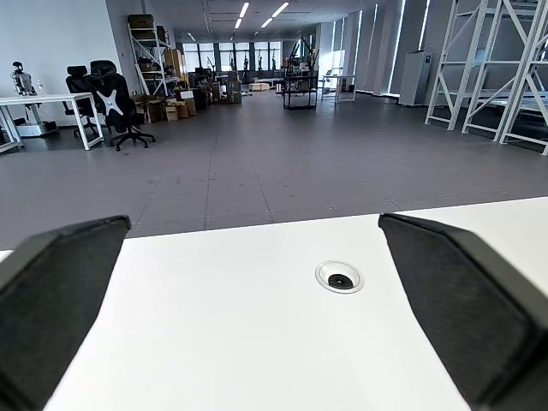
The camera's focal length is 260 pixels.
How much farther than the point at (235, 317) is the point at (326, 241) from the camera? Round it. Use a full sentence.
The point at (326, 241) is more remote from the camera than the point at (235, 317) by 14 cm.
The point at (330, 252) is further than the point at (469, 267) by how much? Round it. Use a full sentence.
The depth of the point at (330, 252) exceeds that of the point at (469, 267) by 36 cm.
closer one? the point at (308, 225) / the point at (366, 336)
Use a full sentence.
Between the point at (308, 225) and the point at (366, 336), the one that comes first in depth is the point at (366, 336).
